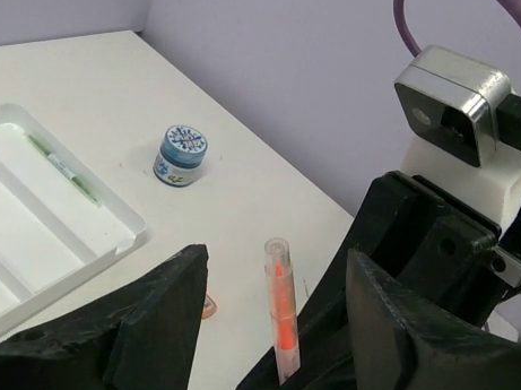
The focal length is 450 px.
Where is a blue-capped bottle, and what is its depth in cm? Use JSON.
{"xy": [184, 147], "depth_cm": 63.8}
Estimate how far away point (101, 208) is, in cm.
58.3
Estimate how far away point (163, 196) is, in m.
0.651
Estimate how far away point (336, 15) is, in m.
0.746
